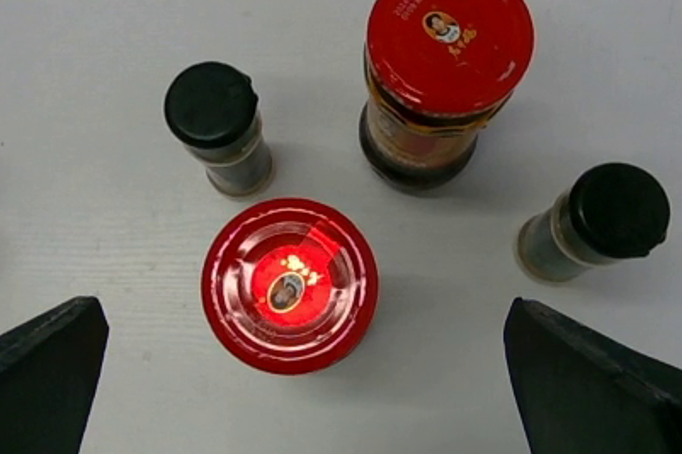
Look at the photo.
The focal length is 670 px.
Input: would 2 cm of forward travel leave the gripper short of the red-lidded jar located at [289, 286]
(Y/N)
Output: Y
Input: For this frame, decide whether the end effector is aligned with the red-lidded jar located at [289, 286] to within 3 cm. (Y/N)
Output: N
